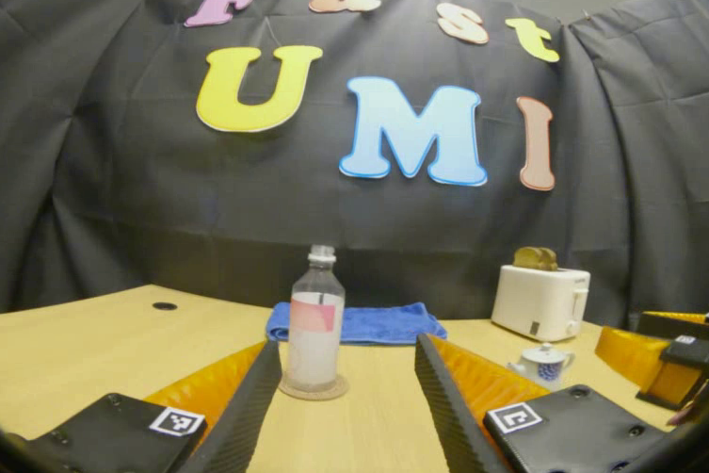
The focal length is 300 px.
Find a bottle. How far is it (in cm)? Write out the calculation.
Pixel: (315, 307)
Opposite edges: (289, 315), (342, 321)
Apparent size = sqrt((342 - 289)**2 + (321 - 315)**2) = 53 px
Real size ~ 6.5 cm
Distance = focal length * real size / apparent size = 300 * 6.5 / 53 = 36.8 cm
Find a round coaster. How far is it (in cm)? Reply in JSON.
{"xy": [290, 390], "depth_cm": 33.2}
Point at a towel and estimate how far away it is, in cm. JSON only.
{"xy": [374, 324], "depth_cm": 59.9}
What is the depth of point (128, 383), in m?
0.253
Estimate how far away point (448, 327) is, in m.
0.643
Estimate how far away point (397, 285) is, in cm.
71.1
